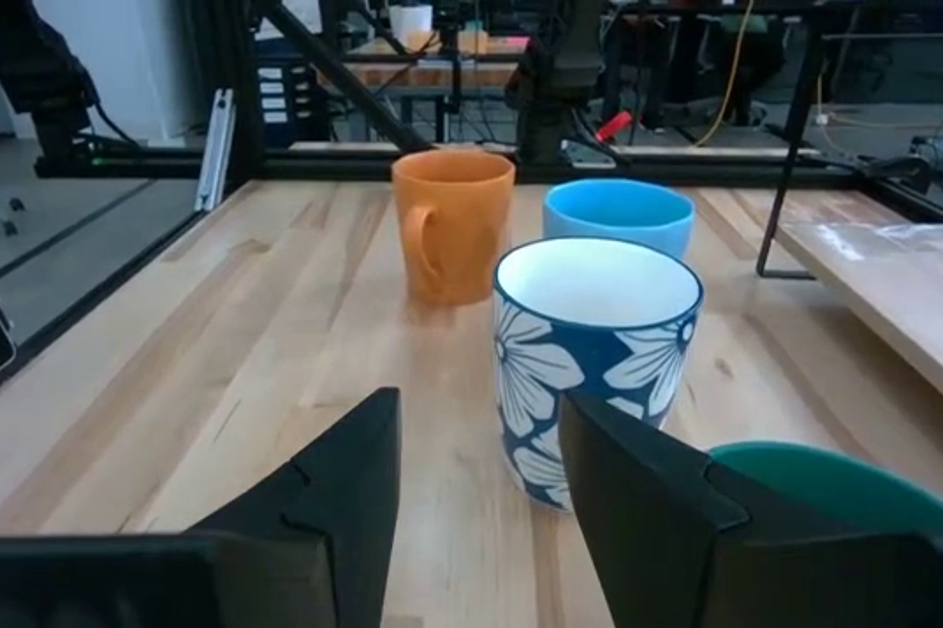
### Tell me the distance from the viewpoint to the handle located at (421, 211).
[A] 37.7 cm [B] 56.7 cm
[A] 37.7 cm

### Does the orange plastic mug located at (453, 271) or the green cup located at (848, 489) sit farther from the camera?
[A] the green cup [B] the orange plastic mug
[B] the orange plastic mug

### The orange plastic mug located at (453, 271) — how long is it?
[A] 12.1 cm [B] 18.3 cm
[A] 12.1 cm

### Say the depth of the blue cup located at (602, 208).
[A] 72.2 cm [B] 38.4 cm [C] 20.4 cm [D] 10.8 cm
[B] 38.4 cm

### Distance from the blue cup located at (602, 208) to the green cup located at (848, 489)?
[A] 5.7 cm [B] 12.2 cm [C] 55.7 cm [D] 26.1 cm
[D] 26.1 cm

